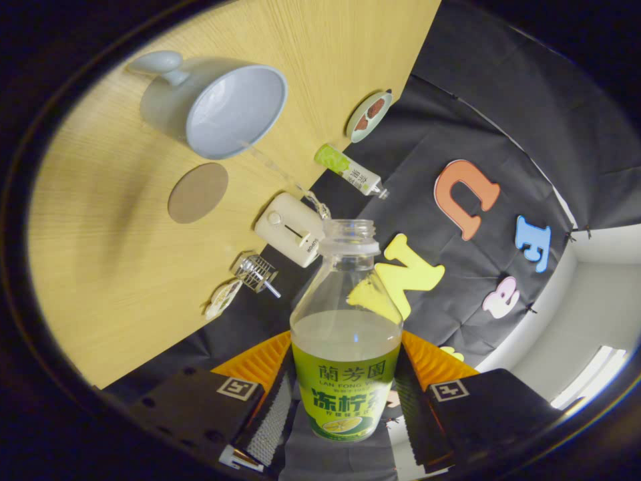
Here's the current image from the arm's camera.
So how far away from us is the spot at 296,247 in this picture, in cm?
I'd estimate 48.9 centimeters.

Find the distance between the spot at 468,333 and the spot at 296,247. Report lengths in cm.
Straight line: 96.5 centimeters.

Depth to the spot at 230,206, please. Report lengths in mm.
Roughly 427 millimeters.

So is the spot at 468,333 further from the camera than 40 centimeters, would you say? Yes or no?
yes

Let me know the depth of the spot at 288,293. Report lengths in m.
It's about 0.775 meters away.

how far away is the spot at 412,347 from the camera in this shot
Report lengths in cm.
10.1 centimeters.

